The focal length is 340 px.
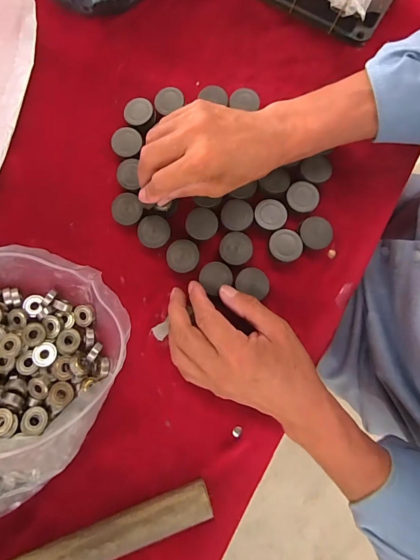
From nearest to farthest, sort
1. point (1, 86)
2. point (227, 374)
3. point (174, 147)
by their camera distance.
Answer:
point (174, 147)
point (227, 374)
point (1, 86)

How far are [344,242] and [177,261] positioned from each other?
173mm

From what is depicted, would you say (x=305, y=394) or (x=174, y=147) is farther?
(x=305, y=394)

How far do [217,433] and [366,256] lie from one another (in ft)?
0.755

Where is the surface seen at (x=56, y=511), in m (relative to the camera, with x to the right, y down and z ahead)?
(-0.148, 0.209, 0.350)

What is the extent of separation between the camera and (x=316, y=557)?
45.63 inches

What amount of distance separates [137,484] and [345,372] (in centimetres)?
28.1

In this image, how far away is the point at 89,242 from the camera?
0.349 meters

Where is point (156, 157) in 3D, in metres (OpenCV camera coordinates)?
(-0.047, -0.108, 0.272)

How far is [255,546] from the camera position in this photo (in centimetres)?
106.1

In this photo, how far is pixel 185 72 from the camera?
1.158 feet

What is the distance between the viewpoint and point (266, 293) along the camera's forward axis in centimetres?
34.9

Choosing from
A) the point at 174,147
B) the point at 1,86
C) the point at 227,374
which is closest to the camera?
the point at 174,147

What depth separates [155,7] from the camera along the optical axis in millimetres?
349

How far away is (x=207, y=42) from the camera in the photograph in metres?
0.361

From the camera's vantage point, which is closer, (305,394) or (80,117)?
(305,394)

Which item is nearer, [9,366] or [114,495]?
[9,366]

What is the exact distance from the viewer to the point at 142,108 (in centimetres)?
33.8

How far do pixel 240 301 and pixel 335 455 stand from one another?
0.480 feet

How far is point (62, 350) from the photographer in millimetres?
328

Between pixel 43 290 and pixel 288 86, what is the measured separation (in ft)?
1.137

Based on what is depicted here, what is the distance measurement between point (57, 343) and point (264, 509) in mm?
957

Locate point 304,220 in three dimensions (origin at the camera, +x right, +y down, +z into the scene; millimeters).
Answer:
(92, -66, 348)
